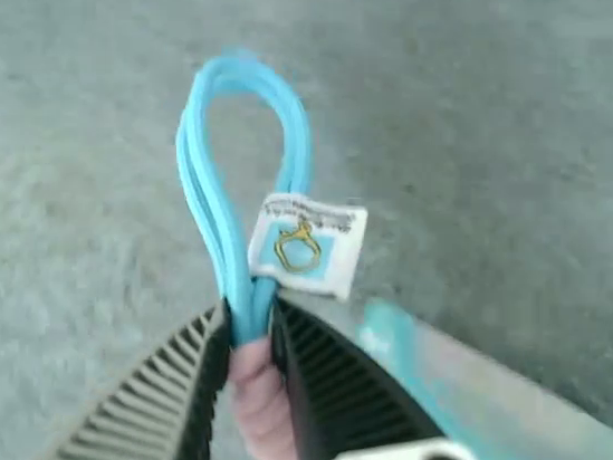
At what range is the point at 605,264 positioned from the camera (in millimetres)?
239

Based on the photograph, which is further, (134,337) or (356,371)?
(134,337)

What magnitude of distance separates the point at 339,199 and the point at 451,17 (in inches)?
4.01

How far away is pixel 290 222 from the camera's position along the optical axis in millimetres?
138

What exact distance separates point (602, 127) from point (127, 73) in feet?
0.772

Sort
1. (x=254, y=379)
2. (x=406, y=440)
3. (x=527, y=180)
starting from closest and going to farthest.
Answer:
(x=406, y=440)
(x=254, y=379)
(x=527, y=180)

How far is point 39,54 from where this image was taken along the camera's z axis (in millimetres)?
272

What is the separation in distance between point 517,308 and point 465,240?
0.040 metres

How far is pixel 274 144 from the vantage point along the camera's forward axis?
0.258 metres

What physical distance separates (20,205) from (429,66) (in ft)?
0.743

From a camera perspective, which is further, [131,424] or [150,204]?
[150,204]

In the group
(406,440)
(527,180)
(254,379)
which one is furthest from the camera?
(527,180)

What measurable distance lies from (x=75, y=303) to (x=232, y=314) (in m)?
0.179

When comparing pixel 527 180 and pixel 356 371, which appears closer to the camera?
pixel 356 371

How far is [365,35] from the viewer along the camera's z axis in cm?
25.3

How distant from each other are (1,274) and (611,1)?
33.6 centimetres

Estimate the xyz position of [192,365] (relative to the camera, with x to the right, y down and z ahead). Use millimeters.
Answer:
(-23, 27, 99)

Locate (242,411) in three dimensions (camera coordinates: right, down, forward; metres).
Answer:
(-0.016, 0.045, 0.124)

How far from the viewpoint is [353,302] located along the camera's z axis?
0.824 ft

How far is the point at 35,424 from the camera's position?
268mm

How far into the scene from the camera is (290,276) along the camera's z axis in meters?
0.133

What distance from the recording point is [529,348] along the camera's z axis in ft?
0.792

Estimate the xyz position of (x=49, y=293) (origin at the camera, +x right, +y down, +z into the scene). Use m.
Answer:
(-0.139, 0.034, 0.269)
